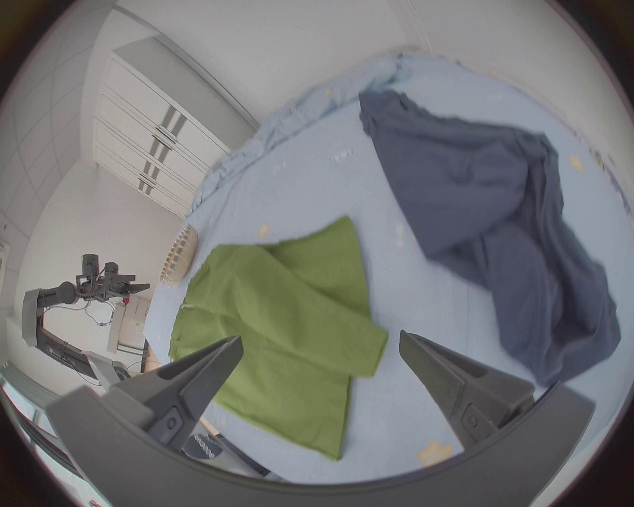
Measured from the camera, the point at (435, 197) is 7 in away.
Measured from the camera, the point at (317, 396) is 6 in away.
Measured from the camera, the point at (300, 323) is 7 in away.
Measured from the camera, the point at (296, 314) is 8 in away.
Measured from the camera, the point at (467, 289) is 5 in away.
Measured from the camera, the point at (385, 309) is 7 in away.
